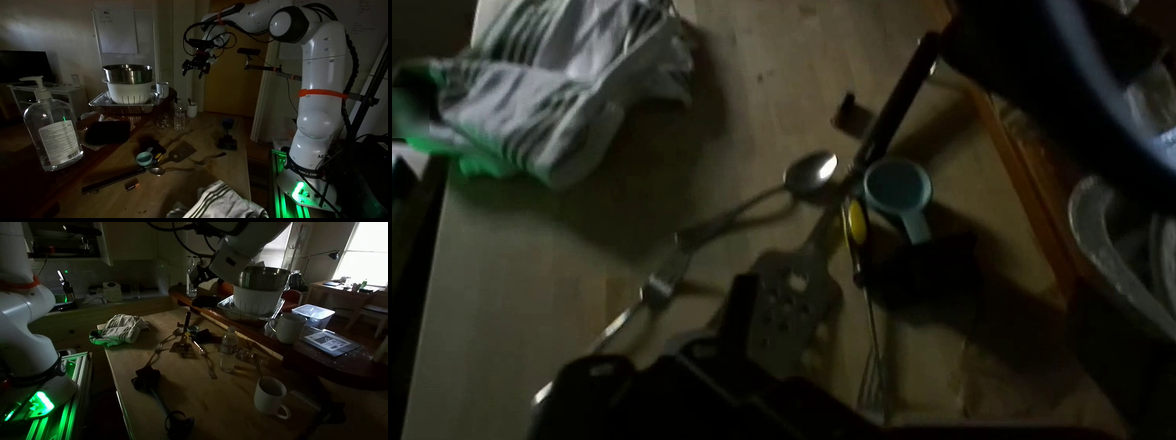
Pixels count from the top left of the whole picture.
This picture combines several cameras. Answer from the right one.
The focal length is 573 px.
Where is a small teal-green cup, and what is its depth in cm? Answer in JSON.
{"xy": [896, 185], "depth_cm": 59.6}
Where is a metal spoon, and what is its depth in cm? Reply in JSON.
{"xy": [812, 173], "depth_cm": 63.5}
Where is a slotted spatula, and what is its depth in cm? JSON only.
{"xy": [813, 260], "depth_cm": 57.9}
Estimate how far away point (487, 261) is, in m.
0.557
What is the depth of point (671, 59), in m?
0.664
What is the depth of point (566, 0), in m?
0.621
